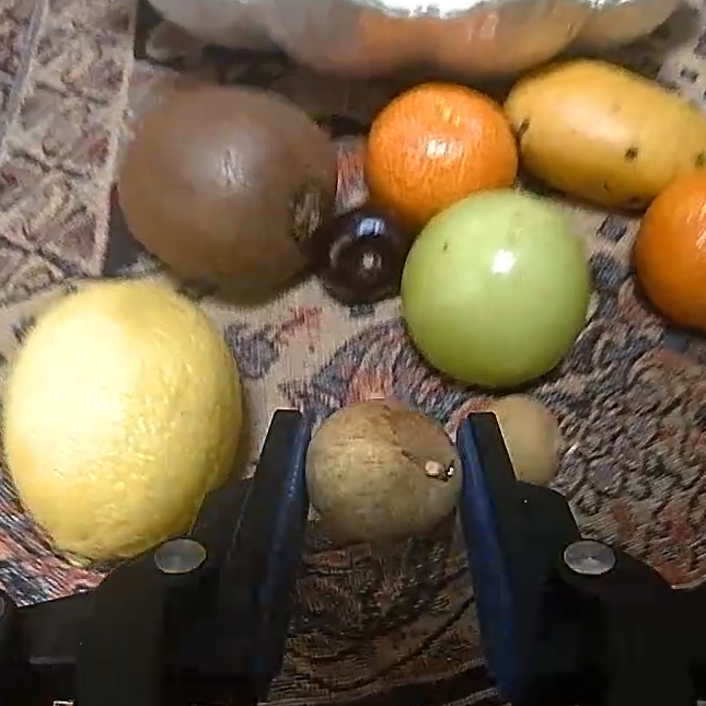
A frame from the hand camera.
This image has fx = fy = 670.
From the green apple at [497, 280] to the lemon at [119, 404]: what is the 3D move in camera-relative left/right, up/down and forward/back? Give it in inches.
3 inches to the left, 1 inch down, 1 inch back

Does the green apple have a width larger than 4 inches? True or false?
false

